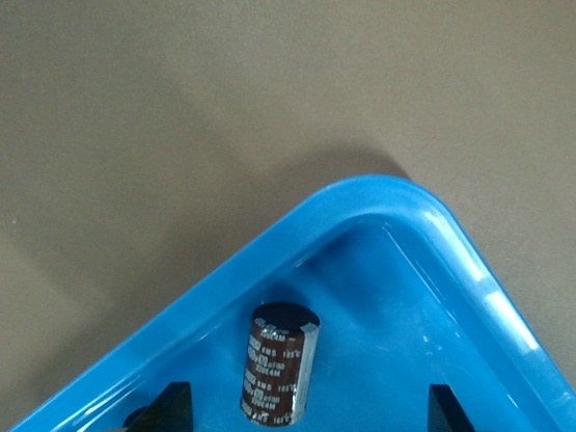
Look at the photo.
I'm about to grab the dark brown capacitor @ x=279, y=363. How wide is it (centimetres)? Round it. approximately 3 cm
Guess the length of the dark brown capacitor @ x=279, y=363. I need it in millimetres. approximately 52 mm
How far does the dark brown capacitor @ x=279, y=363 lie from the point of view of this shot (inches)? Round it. approximately 6 in
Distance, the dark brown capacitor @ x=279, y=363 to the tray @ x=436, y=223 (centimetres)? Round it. approximately 8 cm
